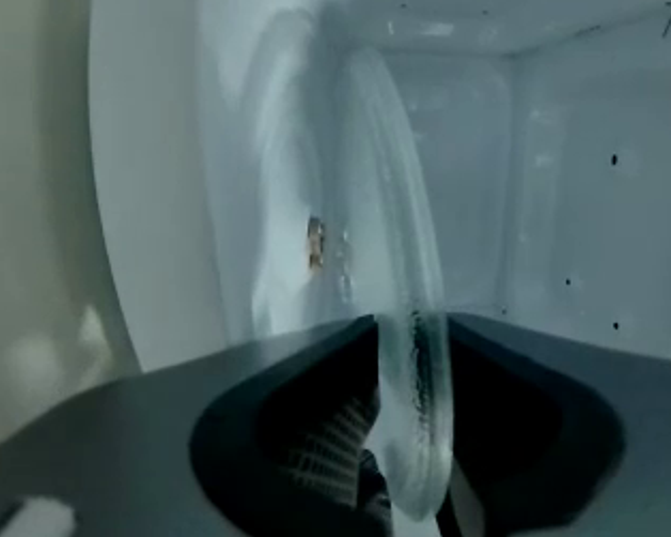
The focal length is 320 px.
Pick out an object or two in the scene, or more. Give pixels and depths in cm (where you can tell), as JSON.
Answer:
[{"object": "plate", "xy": [404, 285]}, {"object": "microwave", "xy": [620, 176], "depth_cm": 14.6}]

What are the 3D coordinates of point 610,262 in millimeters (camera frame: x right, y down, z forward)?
(180, 8, 174)

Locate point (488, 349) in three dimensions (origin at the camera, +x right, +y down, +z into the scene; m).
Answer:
(0.038, 0.022, 0.079)

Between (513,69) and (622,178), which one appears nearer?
(622,178)

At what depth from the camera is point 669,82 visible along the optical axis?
8.5cm

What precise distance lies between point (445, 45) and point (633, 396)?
0.277m

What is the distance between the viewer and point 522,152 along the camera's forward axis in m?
0.251

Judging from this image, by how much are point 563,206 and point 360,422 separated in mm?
228

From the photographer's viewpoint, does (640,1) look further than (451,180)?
No

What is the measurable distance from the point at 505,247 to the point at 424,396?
25.6 centimetres

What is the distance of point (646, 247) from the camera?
0.135 metres

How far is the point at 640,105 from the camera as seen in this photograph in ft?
0.364

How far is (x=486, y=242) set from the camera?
310mm

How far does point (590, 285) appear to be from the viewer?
19.9 cm

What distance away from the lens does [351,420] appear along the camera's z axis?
0.343ft

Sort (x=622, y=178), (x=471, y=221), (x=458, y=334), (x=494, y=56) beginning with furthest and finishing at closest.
(x=471, y=221) > (x=494, y=56) > (x=622, y=178) > (x=458, y=334)

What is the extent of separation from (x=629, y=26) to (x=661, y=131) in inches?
2.50

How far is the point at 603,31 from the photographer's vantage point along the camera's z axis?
0.115 metres
